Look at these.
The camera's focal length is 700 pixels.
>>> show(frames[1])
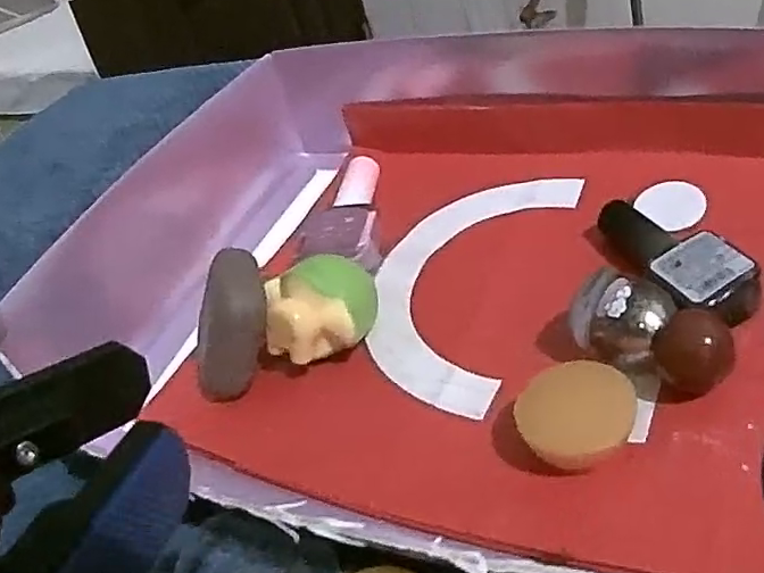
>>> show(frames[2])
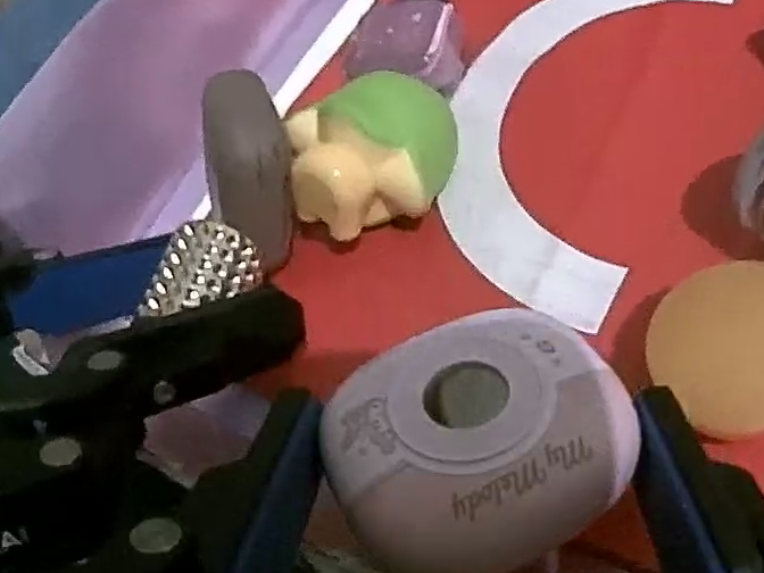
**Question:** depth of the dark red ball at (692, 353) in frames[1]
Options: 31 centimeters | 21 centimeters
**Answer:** 21 centimeters

